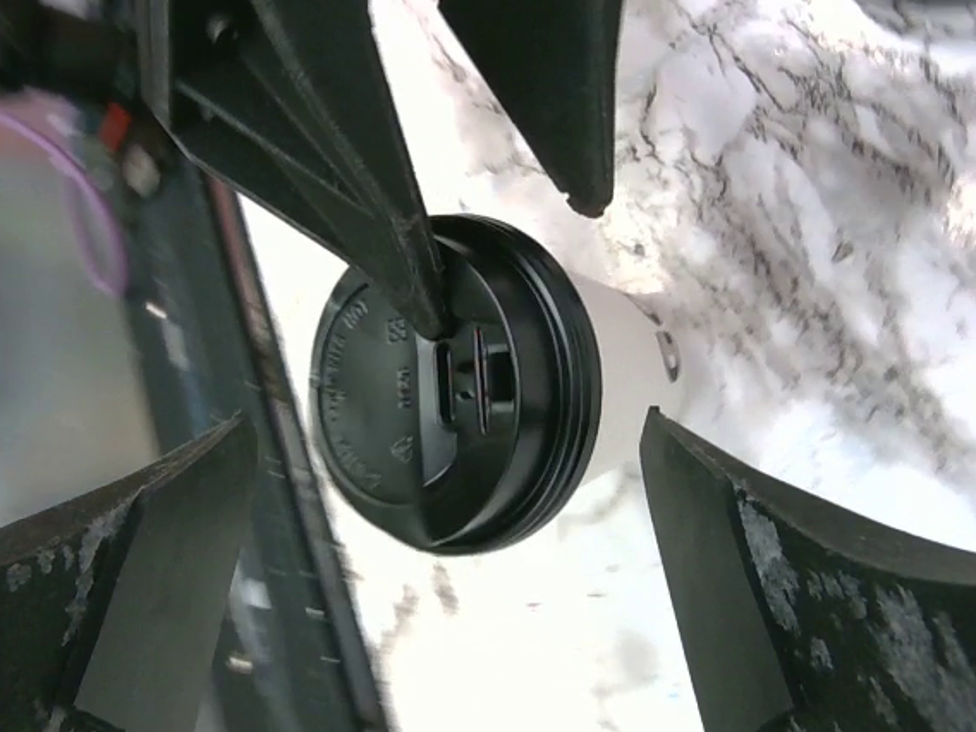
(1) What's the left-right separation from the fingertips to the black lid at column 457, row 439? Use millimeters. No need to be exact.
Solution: Right by 2 mm.
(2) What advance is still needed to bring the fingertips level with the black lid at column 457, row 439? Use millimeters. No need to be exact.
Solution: 6 mm.
